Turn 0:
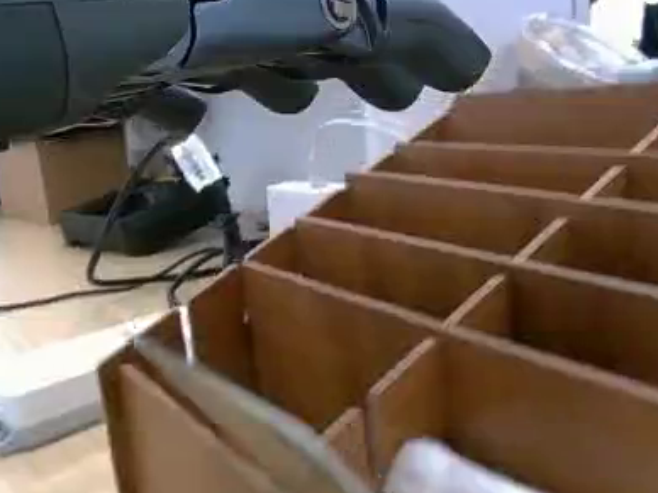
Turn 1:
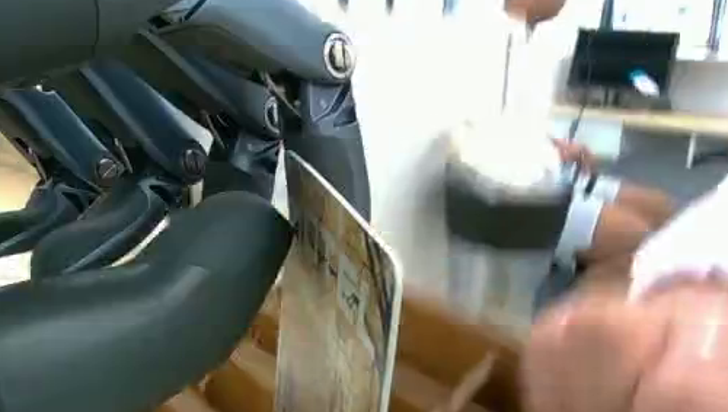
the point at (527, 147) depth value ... 45 centimeters.
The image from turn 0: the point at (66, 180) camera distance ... 96 centimeters.
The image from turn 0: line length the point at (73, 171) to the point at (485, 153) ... 82 centimeters.
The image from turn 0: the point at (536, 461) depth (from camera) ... 16 centimeters.
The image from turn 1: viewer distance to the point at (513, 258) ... 40 centimeters.
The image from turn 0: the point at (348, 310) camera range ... 20 centimeters.
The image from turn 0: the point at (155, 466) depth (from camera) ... 21 centimeters.
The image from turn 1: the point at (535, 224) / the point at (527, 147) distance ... 8 centimeters.
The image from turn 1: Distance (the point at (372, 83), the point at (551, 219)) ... 14 centimeters.
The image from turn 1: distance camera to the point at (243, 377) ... 24 centimeters.
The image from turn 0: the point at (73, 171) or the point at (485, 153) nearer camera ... The point at (485, 153).
